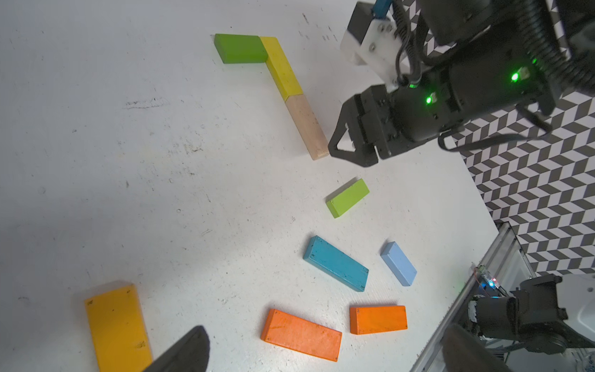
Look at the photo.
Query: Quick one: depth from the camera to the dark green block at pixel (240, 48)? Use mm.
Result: In this image, the depth of the dark green block at pixel (240, 48) is roughly 327 mm.
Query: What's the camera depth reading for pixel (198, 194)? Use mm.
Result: In this image, the depth of pixel (198, 194) is roughly 256 mm.
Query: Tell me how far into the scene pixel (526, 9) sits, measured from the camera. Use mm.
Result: The camera's distance to pixel (526, 9) comes out to 129 mm.
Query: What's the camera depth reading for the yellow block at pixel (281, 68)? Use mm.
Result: In this image, the depth of the yellow block at pixel (281, 68) is roughly 353 mm.
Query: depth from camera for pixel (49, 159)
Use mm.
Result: The camera sees pixel (49, 159) at a depth of 212 mm.
